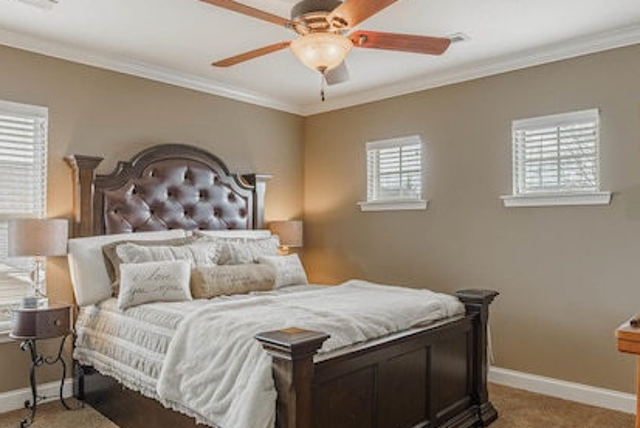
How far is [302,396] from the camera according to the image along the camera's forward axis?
1.93 metres

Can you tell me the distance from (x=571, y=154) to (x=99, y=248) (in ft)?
11.4

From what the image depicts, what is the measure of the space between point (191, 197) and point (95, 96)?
107 centimetres

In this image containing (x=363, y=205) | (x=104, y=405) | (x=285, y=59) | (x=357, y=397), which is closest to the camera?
(x=357, y=397)

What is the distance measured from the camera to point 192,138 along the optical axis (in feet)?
14.7

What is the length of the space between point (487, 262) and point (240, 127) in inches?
103

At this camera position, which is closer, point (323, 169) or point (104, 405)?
point (104, 405)

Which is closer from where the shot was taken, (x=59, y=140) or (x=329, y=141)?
(x=59, y=140)

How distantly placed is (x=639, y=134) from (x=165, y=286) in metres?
3.30

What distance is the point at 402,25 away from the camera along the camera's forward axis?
10.6ft

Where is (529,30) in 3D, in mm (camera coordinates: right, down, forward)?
(1422, -1245, 3349)

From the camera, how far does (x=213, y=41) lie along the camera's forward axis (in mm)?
3568

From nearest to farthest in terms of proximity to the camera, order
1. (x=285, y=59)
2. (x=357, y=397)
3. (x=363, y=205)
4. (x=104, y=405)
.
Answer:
(x=357, y=397), (x=104, y=405), (x=285, y=59), (x=363, y=205)

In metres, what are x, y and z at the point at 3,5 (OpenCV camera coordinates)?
(-1.88, -1.24, 3.00)

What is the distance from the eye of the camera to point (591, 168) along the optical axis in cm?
356

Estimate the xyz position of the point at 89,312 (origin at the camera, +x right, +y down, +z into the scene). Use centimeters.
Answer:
(-156, 67, 337)

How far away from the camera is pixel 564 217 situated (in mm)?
3617

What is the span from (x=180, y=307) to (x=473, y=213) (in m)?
2.49

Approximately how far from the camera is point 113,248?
3453 millimetres

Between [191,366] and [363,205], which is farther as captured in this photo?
[363,205]

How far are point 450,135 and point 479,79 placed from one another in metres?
0.51

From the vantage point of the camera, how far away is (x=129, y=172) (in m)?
3.92

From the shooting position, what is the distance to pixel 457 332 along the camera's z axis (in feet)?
9.82
